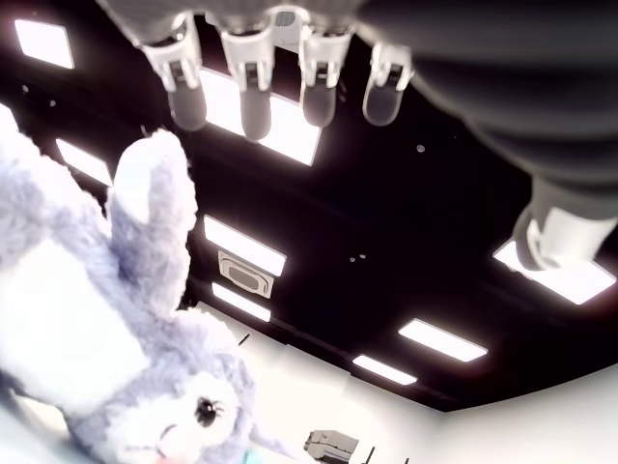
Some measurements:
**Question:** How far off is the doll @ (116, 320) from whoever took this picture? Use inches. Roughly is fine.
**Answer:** It's 6 in away.

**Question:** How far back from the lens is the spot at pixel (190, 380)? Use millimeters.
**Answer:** It's about 170 mm away.

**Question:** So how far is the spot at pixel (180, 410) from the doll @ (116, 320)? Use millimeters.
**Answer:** Around 48 mm, point to point.

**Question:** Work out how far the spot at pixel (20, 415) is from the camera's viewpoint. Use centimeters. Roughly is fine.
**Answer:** Roughly 13 cm.

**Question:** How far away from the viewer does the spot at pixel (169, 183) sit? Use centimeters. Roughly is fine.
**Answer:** Maybe 15 cm.

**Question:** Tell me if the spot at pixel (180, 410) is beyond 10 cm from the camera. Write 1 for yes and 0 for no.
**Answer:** 1

